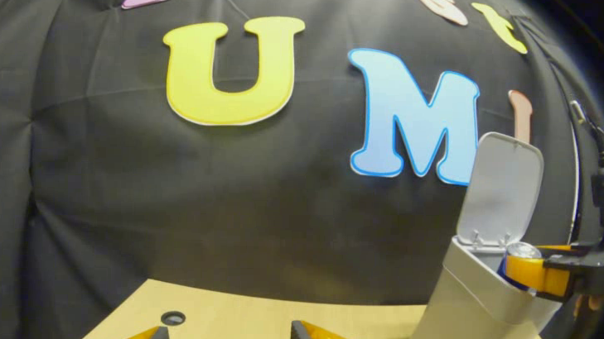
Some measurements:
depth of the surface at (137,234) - 54 centimetres.
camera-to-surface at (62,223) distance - 53 centimetres.
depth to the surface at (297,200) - 56 centimetres.
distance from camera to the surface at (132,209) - 54 centimetres.
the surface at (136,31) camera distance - 53 centimetres.
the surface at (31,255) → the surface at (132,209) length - 46 centimetres.
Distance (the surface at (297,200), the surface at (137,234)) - 41 centimetres.
